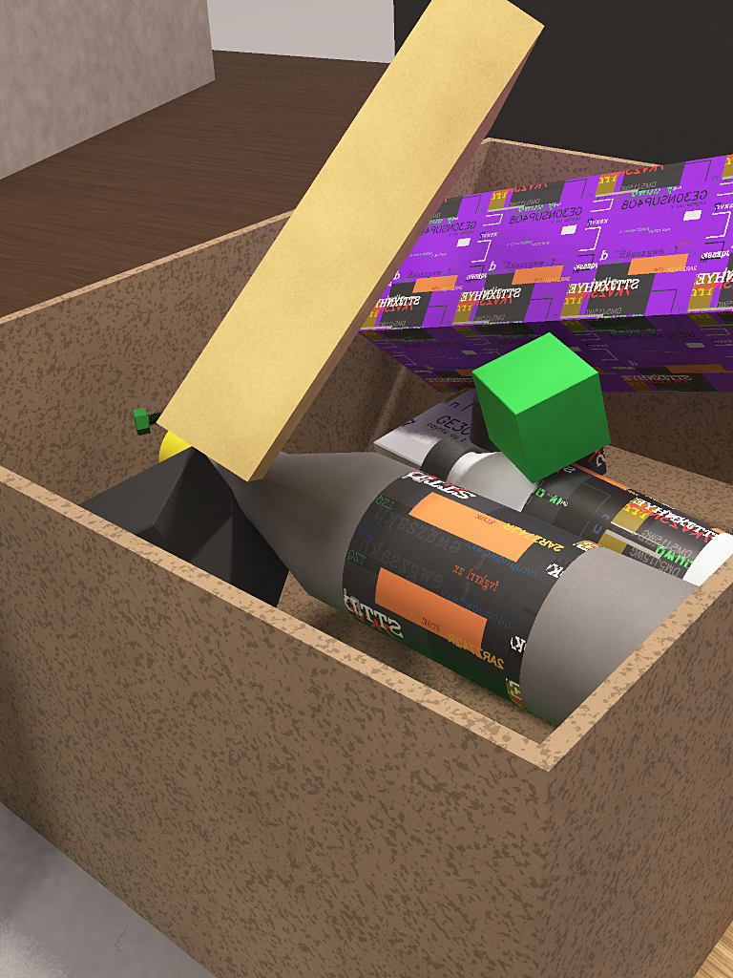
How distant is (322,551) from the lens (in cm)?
40.7

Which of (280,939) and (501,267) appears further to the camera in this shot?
(501,267)

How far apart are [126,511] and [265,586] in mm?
62

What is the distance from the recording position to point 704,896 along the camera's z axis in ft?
1.163

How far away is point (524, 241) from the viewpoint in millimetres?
517

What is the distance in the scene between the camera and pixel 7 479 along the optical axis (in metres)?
0.337

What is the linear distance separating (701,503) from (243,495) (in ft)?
0.947

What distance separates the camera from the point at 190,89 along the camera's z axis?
5.058 metres

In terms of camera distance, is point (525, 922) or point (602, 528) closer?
point (525, 922)

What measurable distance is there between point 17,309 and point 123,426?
2.535 metres

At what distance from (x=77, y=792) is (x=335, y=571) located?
0.118m

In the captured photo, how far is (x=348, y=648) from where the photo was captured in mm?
263

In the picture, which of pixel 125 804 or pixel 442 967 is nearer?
pixel 442 967

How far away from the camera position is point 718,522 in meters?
0.606

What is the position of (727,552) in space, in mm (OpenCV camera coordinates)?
(132, 23, 420)

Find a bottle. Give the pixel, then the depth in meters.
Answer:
[456,574], 0.375 meters

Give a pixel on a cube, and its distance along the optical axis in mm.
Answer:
(542, 407), 434 mm

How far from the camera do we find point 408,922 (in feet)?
0.942

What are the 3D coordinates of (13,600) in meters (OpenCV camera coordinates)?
(-0.113, 0.035, 0.366)
